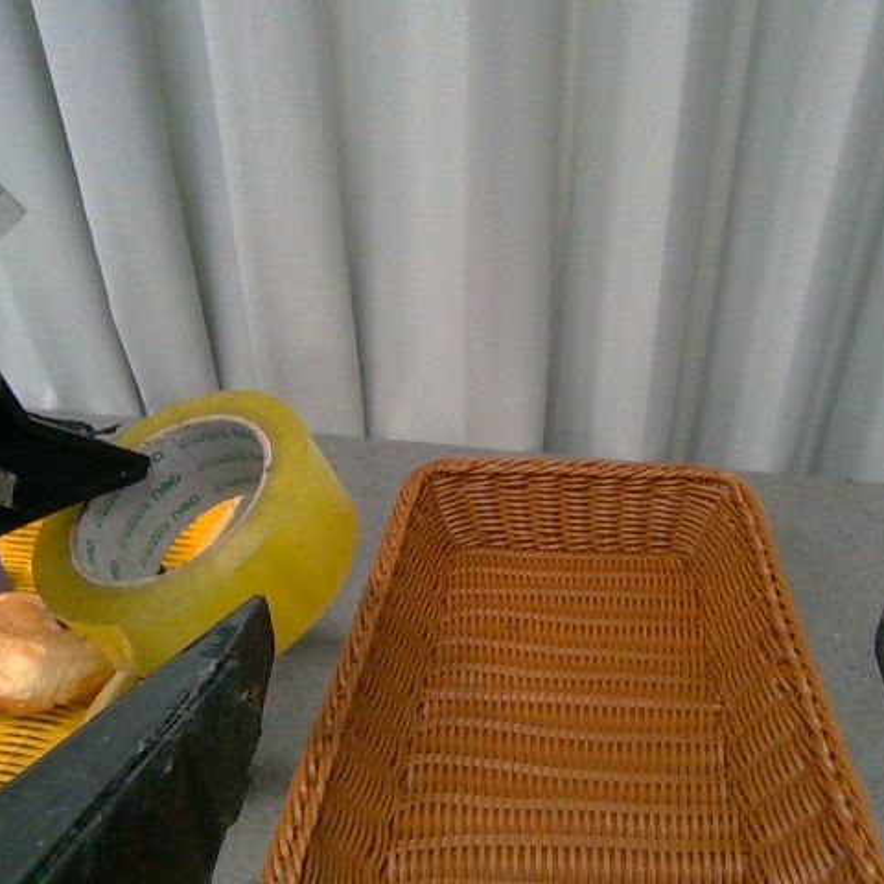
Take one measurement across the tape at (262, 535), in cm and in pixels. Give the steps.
Real size ~ 11.6 cm
Edges: (49, 606), (337, 479)
Size in pixels = sqrt((337 - 49)**2 + (606 - 479)**2) = 315 px
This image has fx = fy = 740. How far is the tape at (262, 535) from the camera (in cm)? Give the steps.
Distance from the camera = focal length * real size / size in pixels = 740 * 11.6 / 315 = 27.3 cm
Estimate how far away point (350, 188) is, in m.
0.60
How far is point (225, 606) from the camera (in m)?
0.26
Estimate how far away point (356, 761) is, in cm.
34.5
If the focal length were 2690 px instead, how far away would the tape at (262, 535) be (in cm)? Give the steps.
Distance from the camera = focal length * real size / size in pixels = 2690 * 11.6 / 315 = 99.1 cm
